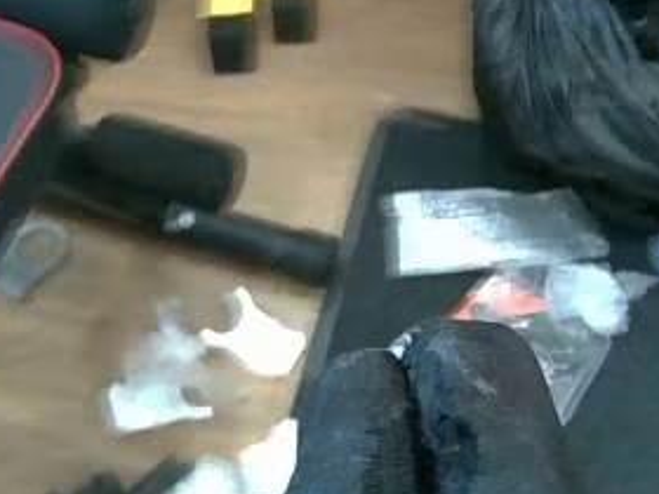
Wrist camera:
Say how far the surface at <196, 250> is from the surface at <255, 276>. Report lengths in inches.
2.6 in
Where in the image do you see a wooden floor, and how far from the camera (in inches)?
<297, 128>, 38.4 in
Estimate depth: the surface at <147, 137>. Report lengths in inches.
27.3 in
